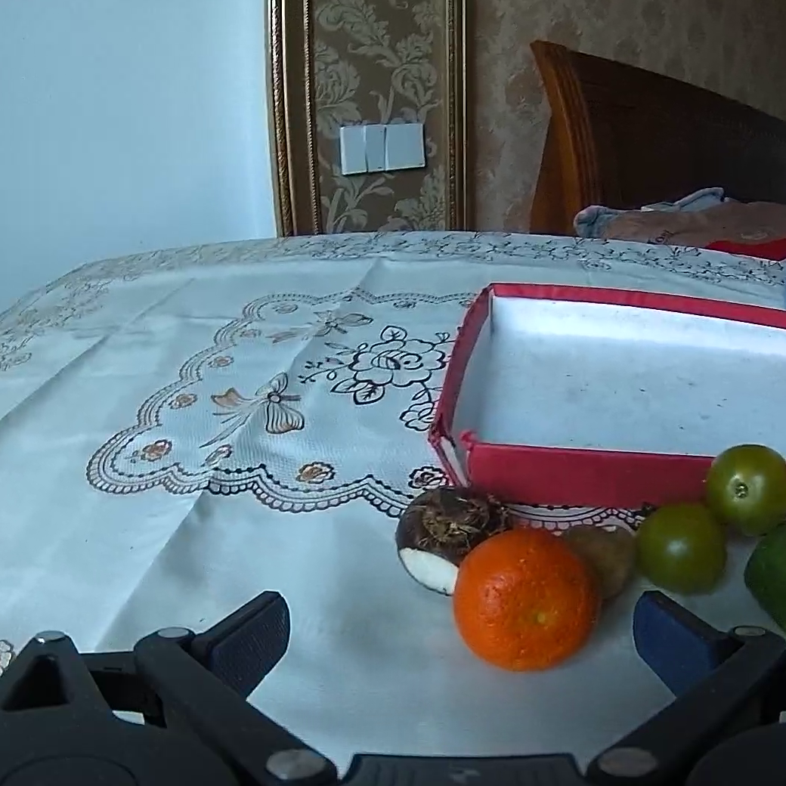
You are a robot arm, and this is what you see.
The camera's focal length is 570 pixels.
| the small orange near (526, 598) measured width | 41mm |
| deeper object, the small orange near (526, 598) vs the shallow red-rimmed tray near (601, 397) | the shallow red-rimmed tray |
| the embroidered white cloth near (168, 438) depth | 279mm |
